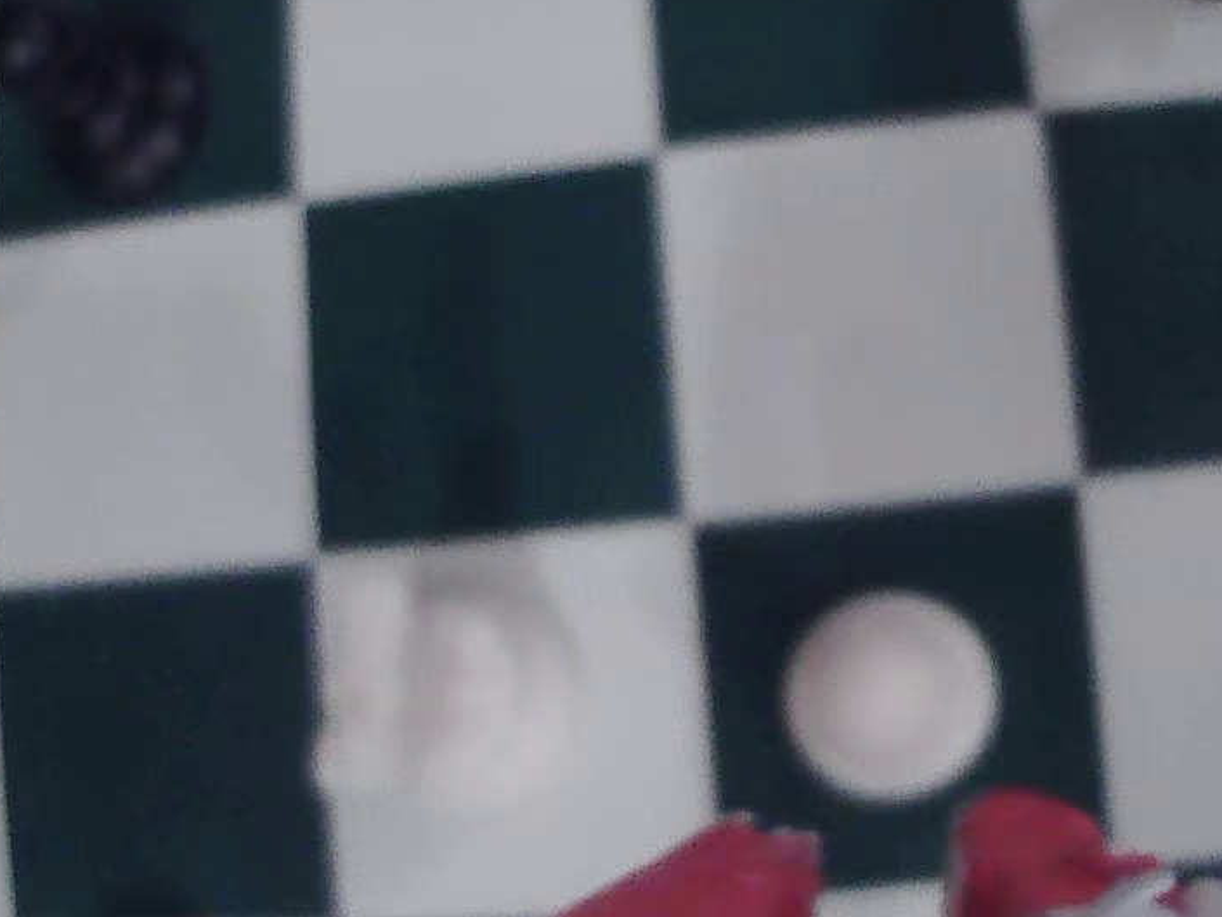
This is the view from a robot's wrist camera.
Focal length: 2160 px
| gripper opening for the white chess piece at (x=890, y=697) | 19 millimetres |
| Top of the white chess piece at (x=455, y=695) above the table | 22 millimetres |
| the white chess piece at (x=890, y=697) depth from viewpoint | 186 millimetres |
